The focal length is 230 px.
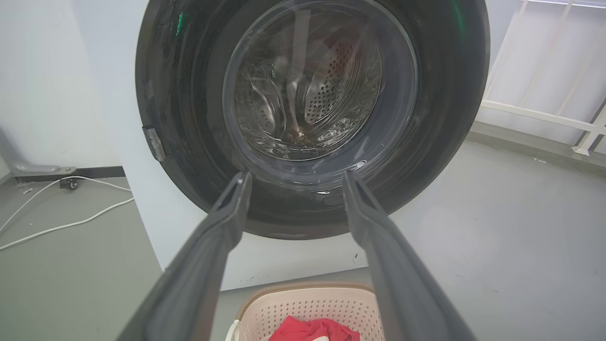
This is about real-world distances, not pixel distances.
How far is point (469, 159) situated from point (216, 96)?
144.1 cm

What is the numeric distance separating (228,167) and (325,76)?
0.728ft

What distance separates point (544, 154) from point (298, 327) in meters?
1.849

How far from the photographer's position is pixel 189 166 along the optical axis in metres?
0.335

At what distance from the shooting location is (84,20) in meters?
0.245

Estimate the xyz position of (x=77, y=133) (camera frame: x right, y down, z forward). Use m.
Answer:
(-0.856, -0.115, 0.845)

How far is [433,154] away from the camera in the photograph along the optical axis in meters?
0.410

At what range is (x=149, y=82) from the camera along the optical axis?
27.0cm

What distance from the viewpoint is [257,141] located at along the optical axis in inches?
16.09

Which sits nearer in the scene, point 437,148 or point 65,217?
point 437,148

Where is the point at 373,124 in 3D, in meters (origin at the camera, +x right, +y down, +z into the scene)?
(0.135, -0.074, 0.440)

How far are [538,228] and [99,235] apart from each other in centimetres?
154.9

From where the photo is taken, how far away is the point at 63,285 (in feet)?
1.834

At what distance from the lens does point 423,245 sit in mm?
747

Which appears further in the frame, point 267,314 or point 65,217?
point 65,217

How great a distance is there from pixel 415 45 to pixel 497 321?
688mm

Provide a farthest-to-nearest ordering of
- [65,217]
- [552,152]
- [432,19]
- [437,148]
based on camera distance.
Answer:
[552,152] > [65,217] > [437,148] > [432,19]

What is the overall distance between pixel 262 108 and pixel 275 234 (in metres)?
0.228

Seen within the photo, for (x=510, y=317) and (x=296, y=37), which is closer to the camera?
(x=296, y=37)

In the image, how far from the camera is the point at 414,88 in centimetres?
36.5

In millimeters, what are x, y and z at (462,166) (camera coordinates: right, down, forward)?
(854, 11, 1215)

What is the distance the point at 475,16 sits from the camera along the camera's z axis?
11.35 inches

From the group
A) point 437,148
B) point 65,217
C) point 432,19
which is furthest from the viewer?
point 65,217
